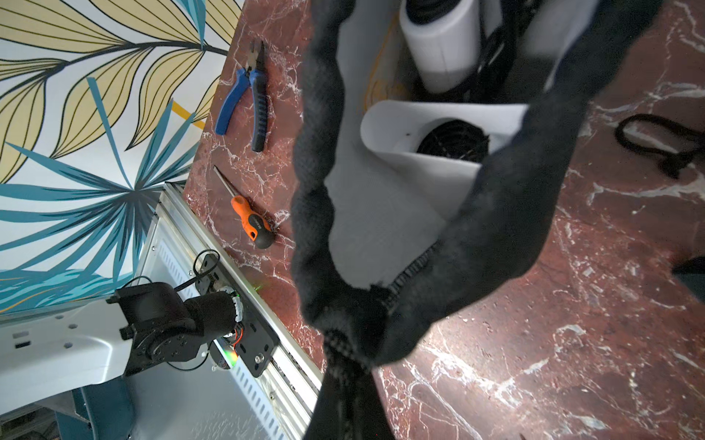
> Camera distance of the spot at pixel (233, 270) in cm? A rough figure will do.
41
> Which is further into the scene, the spot at pixel (171, 96) or the spot at pixel (419, 417)?
spot at pixel (171, 96)
> Compare the depth of the spot at pixel (86, 130) and the spot at pixel (147, 157); which is closer to the camera?
spot at pixel (86, 130)
